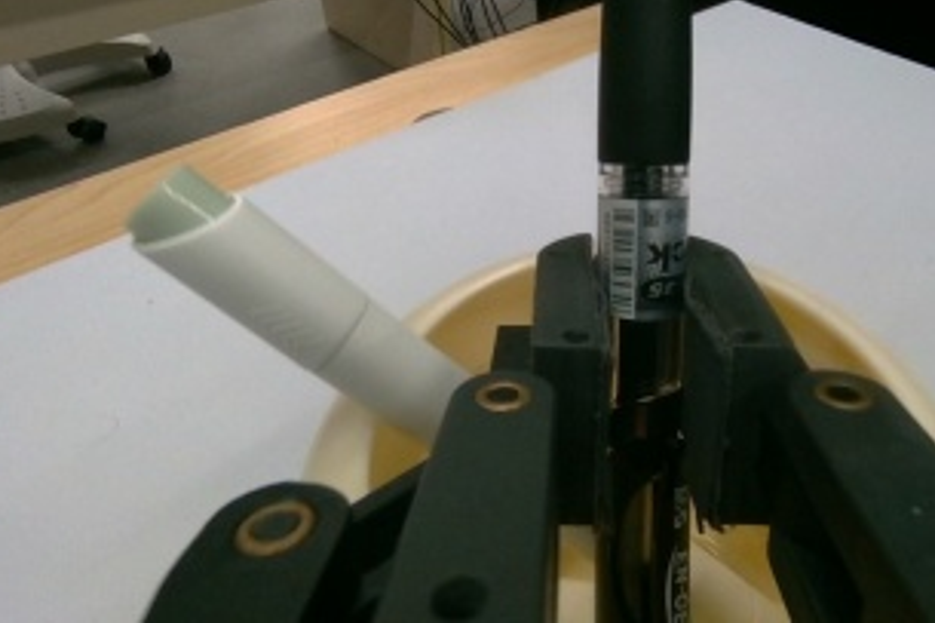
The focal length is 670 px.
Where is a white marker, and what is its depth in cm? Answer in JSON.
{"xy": [271, 290], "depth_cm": 8.0}
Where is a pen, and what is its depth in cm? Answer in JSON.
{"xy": [645, 72], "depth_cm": 8.3}
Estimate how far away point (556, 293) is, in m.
0.088
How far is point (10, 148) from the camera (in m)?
1.439
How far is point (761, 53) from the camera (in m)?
0.430
